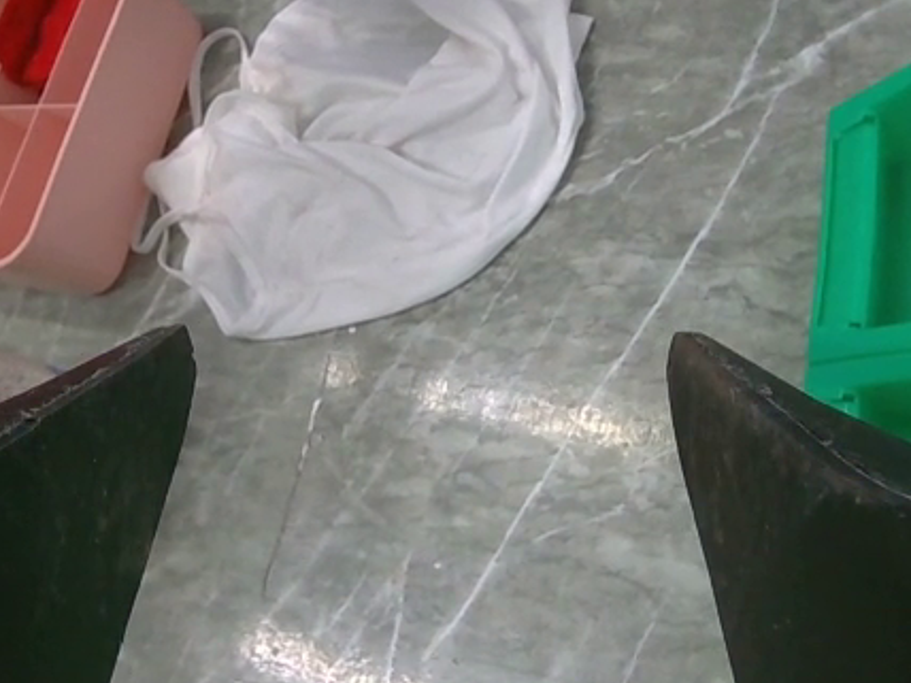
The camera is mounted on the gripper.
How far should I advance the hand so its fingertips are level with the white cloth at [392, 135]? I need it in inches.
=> About 11.0 in, forward only.
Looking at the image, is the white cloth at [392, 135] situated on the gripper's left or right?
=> Going by the photo, left.
